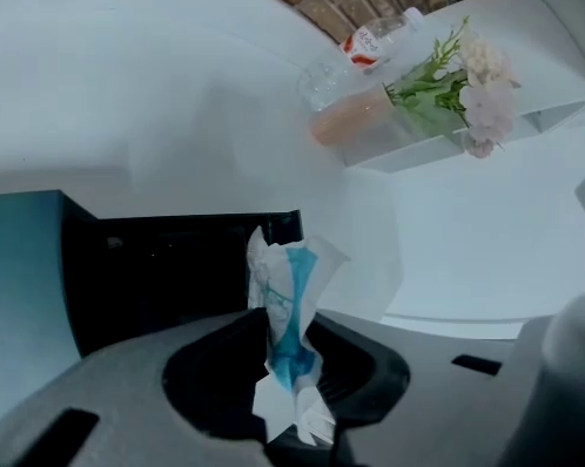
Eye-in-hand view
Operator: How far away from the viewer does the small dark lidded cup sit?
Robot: I don't see the small dark lidded cup anywhere in the frame.
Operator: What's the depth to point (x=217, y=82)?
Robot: 15.3 centimeters.
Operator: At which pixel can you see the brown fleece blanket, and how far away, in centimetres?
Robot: The camera can't see the brown fleece blanket from here.
